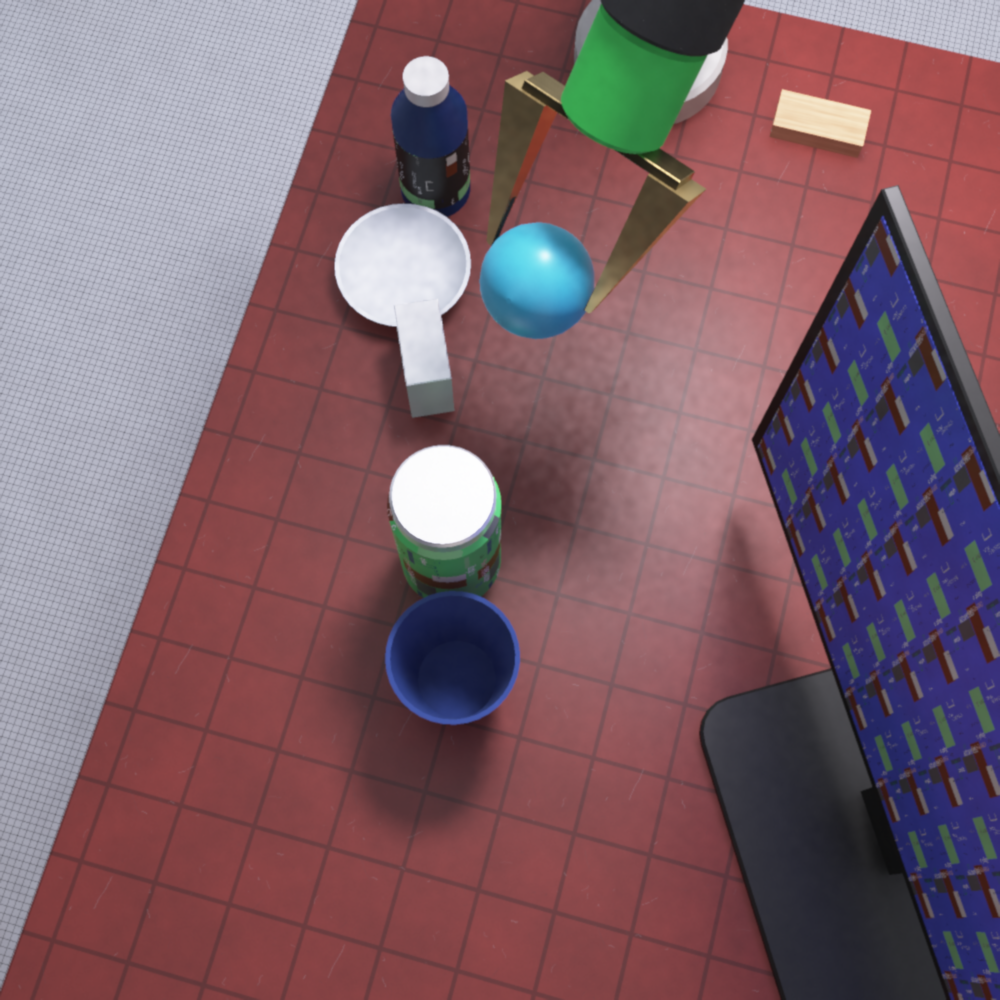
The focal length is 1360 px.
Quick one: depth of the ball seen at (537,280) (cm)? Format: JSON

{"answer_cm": 75.5}

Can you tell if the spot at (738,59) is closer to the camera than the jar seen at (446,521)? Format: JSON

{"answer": false}

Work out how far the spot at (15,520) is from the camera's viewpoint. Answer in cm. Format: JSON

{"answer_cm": 179.9}

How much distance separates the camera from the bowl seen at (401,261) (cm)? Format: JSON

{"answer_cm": 101.3}

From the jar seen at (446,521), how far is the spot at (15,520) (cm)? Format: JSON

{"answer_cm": 117.1}

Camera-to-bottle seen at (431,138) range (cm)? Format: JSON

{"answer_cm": 92.8}

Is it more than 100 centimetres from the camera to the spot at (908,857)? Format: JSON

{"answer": false}

